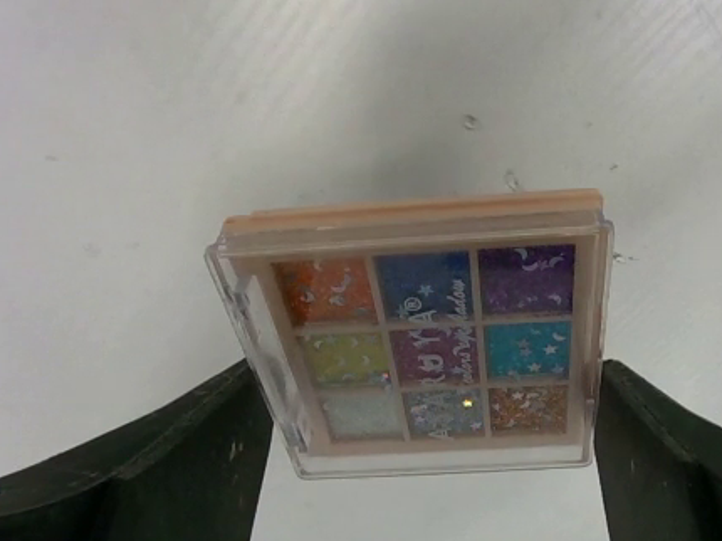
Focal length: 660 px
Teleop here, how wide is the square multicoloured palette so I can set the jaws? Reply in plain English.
Around 7.3 cm across.
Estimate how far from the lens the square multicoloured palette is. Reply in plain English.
The square multicoloured palette sits about 13.4 cm away.
